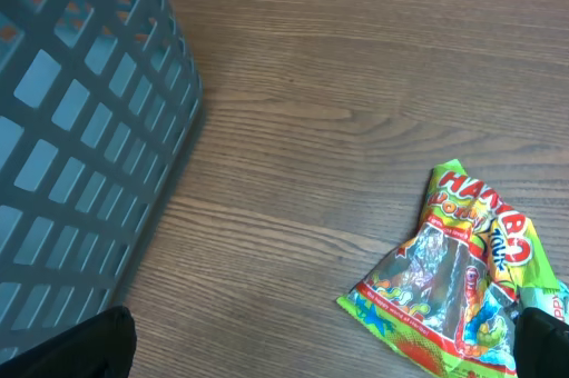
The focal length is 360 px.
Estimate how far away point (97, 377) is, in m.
0.074
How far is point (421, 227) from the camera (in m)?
0.288
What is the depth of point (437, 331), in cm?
26.0
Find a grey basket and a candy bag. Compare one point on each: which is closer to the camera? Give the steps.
Grey basket: at (81, 86), depth ~ 19.6 cm
Candy bag: at (433, 300), depth ~ 26.7 cm
Comparison: 19.6 < 26.7
Closer: grey basket
